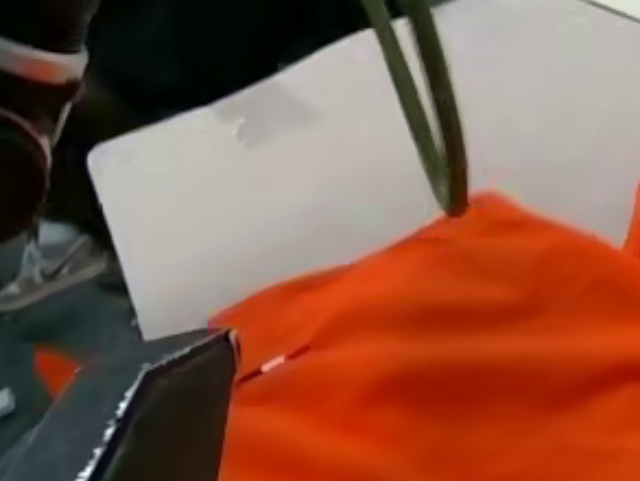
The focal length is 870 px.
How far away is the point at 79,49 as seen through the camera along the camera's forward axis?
358 millimetres

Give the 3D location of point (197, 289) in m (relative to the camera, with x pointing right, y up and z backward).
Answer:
(-0.064, -0.027, -0.479)

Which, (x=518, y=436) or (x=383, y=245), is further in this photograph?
(x=383, y=245)

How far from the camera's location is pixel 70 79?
0.359 metres

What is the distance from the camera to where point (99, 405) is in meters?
0.074

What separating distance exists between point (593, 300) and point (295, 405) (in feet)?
0.424

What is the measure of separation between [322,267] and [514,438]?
0.177 meters

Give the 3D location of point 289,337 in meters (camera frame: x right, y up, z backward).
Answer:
(-0.013, -0.044, -0.392)

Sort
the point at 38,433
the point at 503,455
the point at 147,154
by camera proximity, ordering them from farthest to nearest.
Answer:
the point at 147,154
the point at 503,455
the point at 38,433

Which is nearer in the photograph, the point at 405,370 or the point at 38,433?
the point at 38,433

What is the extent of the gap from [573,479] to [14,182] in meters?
0.240

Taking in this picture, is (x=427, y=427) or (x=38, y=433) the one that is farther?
(x=427, y=427)

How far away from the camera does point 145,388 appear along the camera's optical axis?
0.077 metres

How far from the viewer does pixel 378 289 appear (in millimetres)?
396

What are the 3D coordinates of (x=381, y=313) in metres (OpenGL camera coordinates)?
(0.028, -0.032, -0.382)

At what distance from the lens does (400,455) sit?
0.316 meters

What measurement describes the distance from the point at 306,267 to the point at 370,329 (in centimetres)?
9.2

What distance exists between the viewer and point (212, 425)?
9.4 centimetres

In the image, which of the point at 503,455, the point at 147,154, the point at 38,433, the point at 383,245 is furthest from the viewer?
the point at 147,154

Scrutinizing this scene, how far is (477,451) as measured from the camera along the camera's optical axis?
0.306m

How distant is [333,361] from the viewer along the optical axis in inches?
14.39

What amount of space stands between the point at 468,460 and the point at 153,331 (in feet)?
0.697

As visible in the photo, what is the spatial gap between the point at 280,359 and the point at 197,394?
296 millimetres
